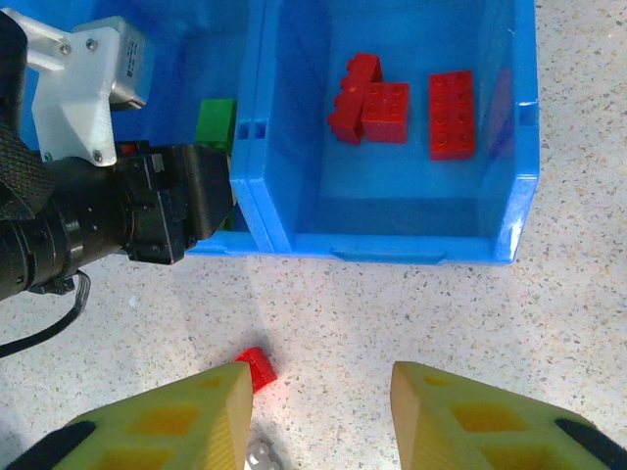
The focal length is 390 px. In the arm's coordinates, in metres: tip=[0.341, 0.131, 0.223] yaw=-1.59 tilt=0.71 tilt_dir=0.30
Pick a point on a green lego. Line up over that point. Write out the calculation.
Green lego: at (217, 119)
Where the gripper would land: (393, 339)
Offset right in the image ≈ -0.135 m
Offset up in the image ≈ 0.182 m
Image right, in the arm's axes = (cos(yaw), sin(yaw)) = (cos(-1.59), sin(-1.59)) = (-0.019, -1.000)
Image up, in the arm's axes = (-sin(yaw), cos(yaw)) = (1.000, -0.019)
Move = offset right * image right + offset up * image up = -0.135 * (-0.019, -1.000) + 0.182 * (1.000, -0.019) = (0.185, 0.132) m
Goal = tip + move = (0.341, 0.131) + (0.185, 0.132) = (0.526, 0.263) m
Length of the move = sqrt(0.185^2 + 0.132^2) = 0.227 m
Lined up to begin with (within 0.02 m)? 0.227 >= 0.02, so no
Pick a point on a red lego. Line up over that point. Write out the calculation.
Red lego: at (452, 103)
Where the gripper would land: (393, 339)
Offset right in the image ≈ 0.055 m
Offset up in the image ≈ 0.172 m
Image right, in the arm's axes = (cos(yaw), sin(yaw)) = (cos(-1.59), sin(-1.59)) = (-0.019, -1.000)
Image up, in the arm's axes = (-sin(yaw), cos(yaw)) = (1.000, -0.019)
Move = offset right * image right + offset up * image up = 0.055 * (-0.019, -1.000) + 0.172 * (1.000, -0.019) = (0.171, -0.058) m
Goal = tip + move = (0.341, 0.131) + (0.171, -0.058) = (0.512, 0.073) m
Length of the move = sqrt(0.171^2 + (-0.058)^2) = 0.181 m
Lined up to begin with (within 0.02 m)? 0.181 >= 0.02, so no
